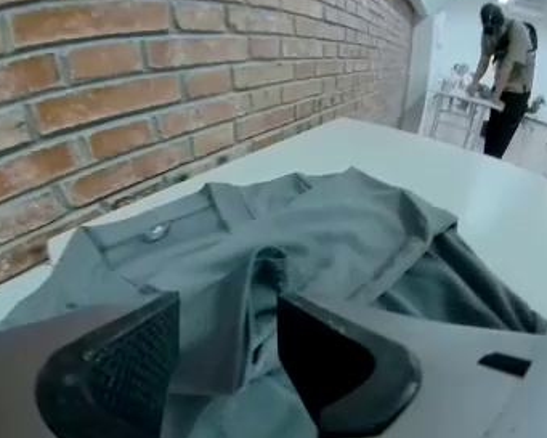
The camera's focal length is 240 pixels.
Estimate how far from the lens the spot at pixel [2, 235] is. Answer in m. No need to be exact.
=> 0.21 m.
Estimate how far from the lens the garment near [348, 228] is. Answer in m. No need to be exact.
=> 0.28 m.
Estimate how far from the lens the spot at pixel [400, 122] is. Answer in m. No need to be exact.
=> 2.32 m.
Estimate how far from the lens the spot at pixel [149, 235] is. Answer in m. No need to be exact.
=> 0.26 m.
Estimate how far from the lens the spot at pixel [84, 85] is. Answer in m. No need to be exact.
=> 0.23 m.
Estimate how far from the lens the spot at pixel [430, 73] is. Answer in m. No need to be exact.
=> 2.02 m.
